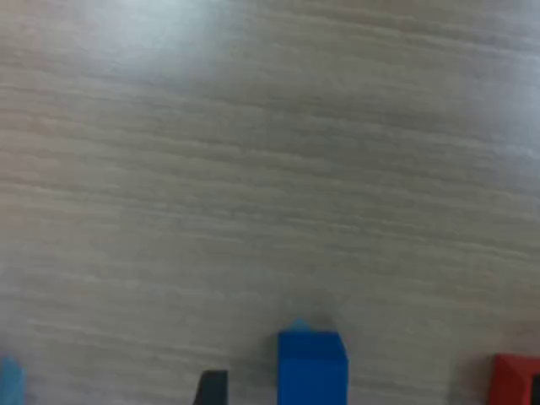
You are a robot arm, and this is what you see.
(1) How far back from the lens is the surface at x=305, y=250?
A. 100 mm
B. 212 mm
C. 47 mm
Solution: B
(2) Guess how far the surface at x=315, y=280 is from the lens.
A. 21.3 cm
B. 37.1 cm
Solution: A
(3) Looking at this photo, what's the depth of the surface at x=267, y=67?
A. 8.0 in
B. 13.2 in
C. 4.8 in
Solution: A
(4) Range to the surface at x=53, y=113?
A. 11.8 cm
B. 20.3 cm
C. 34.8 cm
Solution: B
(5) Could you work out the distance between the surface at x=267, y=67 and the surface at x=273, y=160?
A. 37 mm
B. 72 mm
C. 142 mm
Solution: A
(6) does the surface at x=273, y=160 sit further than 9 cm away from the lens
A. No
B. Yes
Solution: B
